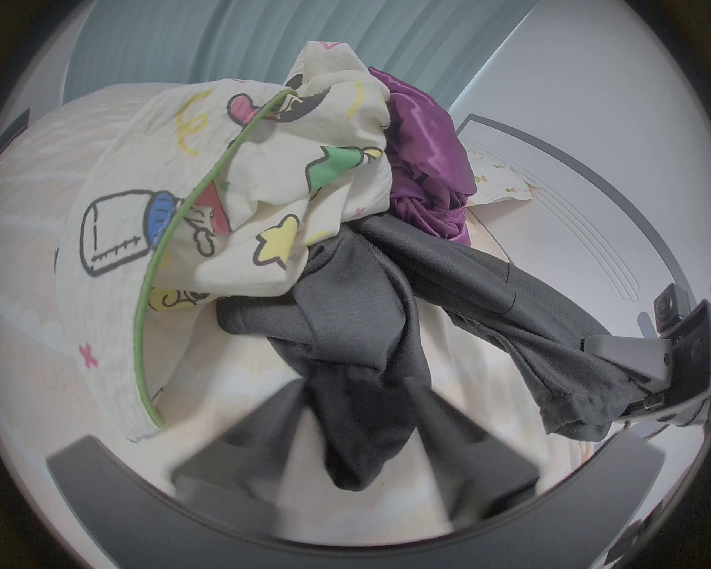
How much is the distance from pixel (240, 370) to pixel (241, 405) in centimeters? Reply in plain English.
It's about 1.6cm.
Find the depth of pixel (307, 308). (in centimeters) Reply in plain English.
The depth is 8.2cm.
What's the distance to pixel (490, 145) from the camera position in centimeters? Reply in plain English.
I'd estimate 64.0cm.
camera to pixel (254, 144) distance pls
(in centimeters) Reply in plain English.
I'd say 5.8cm.
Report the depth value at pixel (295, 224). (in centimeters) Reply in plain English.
About 7.3cm.
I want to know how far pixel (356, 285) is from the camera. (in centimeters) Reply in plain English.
9.3cm or so.
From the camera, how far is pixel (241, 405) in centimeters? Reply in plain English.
It's about 7.1cm away.
